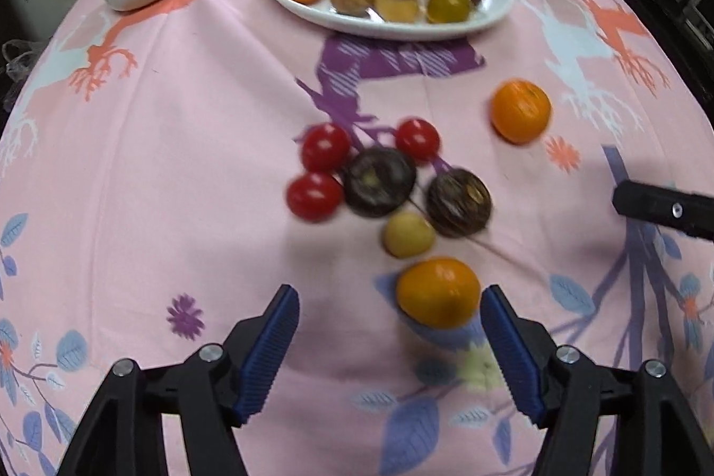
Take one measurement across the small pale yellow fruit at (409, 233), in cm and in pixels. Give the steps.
True size ~ 2.8 cm
Opposite edges: (387, 253), (425, 220)
Apparent size = sqrt((425 - 387)**2 + (253 - 220)**2) = 50 px
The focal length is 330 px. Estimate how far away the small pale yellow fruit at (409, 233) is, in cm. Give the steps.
Distance = focal length * true size / apparent size = 330 * 2.8 / 50 = 18.5 cm
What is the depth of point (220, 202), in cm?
18.4
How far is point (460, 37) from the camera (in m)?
0.264
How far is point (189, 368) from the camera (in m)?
0.065
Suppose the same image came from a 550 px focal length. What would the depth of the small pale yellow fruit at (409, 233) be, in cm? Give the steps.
Distance = focal length * true size / apparent size = 550 * 2.8 / 50 = 30.8 cm
